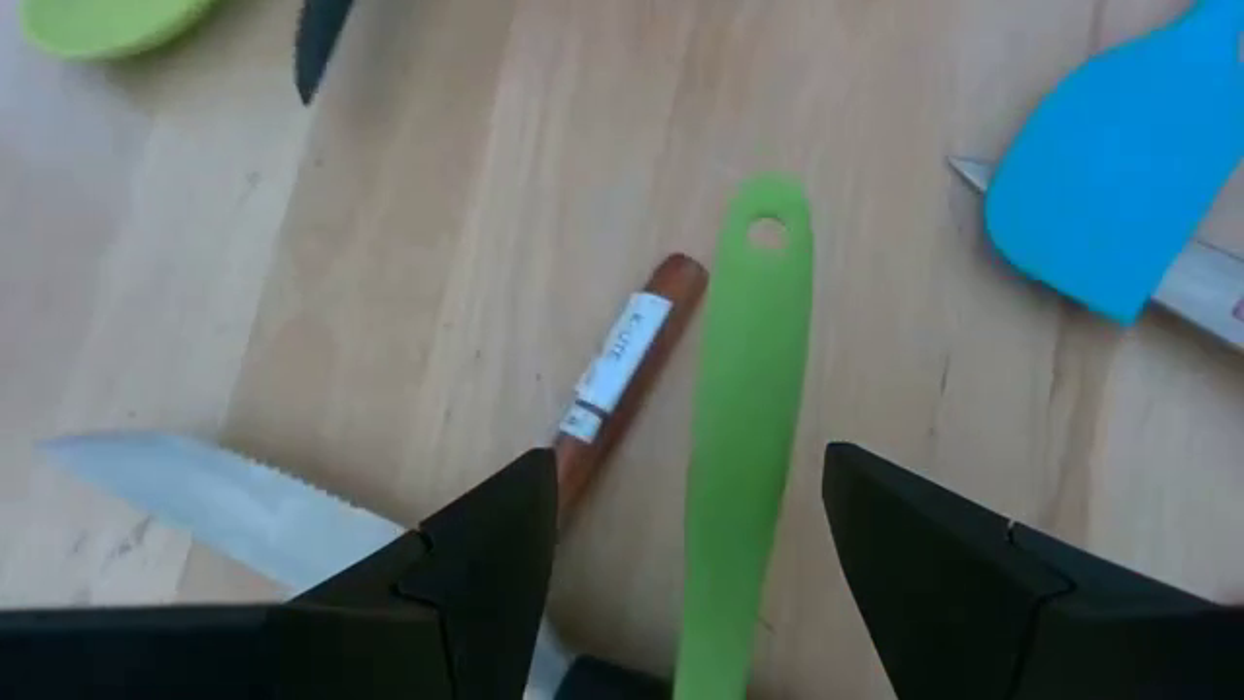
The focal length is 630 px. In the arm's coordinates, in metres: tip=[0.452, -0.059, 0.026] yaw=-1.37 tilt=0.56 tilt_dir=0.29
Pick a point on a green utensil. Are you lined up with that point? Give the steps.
Green utensil: at (753, 356)
Going straight down, the gripper lands at: (685, 466)
Offset right in the picture ≈ 0.011 m
Offset up in the picture ≈ 0.017 m
Picture right, in the arm's axes = (cos(yaw), sin(yaw)) = (cos(-1.37), sin(-1.37)) = (0.199, -0.980)
Picture up, in the arm's axes = (-sin(yaw), cos(yaw)) = (0.980, 0.199)
Move = offset right * picture right + offset up * picture up = 0.011 * (0.199, -0.980) + 0.017 * (0.980, 0.199) = (0.019, -0.007) m
Target = tip + move = (0.452, -0.059) + (0.019, -0.007) = (0.471, -0.066) m
Length of the move = sqrt(0.019^2 + (-0.007)^2) = 0.02025 m
Lined up (within 0.02 m)? 0.02025 >= 0.02, so no
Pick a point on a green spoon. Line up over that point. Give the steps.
Green spoon: at (88, 30)
Going straight down, the gripper lands at: (685, 466)
Offset right in the picture ≈ -0.153 m
Offset up in the picture ≈ 0.115 m
Picture right, in the arm's axes = (cos(yaw), sin(yaw)) = (cos(-1.37), sin(-1.37)) = (0.199, -0.980)
Picture up, in the arm's axes = (-sin(yaw), cos(yaw)) = (0.980, 0.199)
Move = offset right * picture right + offset up * picture up = -0.153 * (0.199, -0.980) + 0.115 * (0.980, 0.199) = (0.082, 0.173) m
Target = tip + move = (0.452, -0.059) + (0.082, 0.173) = (0.534, 0.114) m
Length of the move = sqrt(0.082^2 + 0.173^2) = 0.191 m
Lined up already (within 0.02 m)? 0.191 >= 0.02, so no
